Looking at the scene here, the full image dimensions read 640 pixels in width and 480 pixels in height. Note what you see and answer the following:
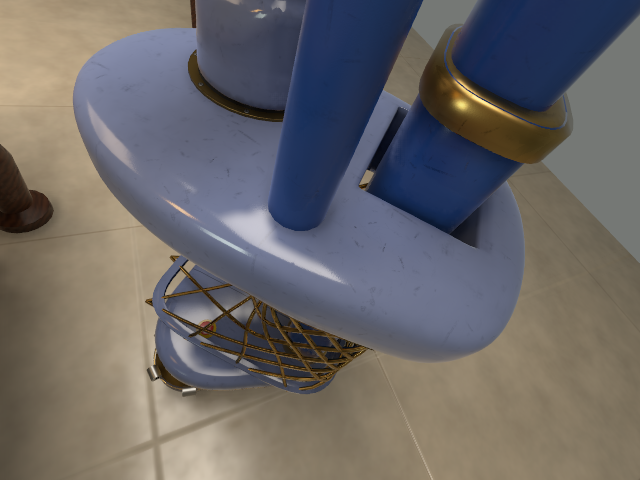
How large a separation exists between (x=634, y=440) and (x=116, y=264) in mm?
2065

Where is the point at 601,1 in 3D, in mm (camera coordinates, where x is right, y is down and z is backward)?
(159, -135, -173)

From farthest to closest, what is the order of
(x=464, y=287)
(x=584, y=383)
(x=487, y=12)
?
(x=584, y=383), (x=464, y=287), (x=487, y=12)

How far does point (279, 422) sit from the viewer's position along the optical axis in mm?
925

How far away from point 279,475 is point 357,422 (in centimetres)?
27.4

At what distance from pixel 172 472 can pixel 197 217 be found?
0.884 metres

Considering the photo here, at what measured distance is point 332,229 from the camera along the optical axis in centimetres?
26.4

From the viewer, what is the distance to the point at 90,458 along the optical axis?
0.775 metres

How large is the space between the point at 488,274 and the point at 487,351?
1180mm

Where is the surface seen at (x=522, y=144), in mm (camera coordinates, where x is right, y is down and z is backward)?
(147, -69, -223)

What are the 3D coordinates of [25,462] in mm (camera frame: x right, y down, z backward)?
(-711, 537, -741)

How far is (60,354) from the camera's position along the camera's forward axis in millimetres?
876

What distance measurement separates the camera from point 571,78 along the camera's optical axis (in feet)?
0.682

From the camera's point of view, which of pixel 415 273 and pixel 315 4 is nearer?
pixel 315 4

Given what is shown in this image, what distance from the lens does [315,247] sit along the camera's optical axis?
251 millimetres

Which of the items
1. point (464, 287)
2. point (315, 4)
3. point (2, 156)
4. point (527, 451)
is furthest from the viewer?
point (527, 451)

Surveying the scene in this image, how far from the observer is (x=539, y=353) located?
1317 millimetres

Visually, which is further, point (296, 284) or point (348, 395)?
point (348, 395)

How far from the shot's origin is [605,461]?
1128 millimetres

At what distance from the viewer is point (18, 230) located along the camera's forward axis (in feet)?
3.342

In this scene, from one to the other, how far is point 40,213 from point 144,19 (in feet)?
5.193

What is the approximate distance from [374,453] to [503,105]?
1.048 m

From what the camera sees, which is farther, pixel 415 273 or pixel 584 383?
pixel 584 383
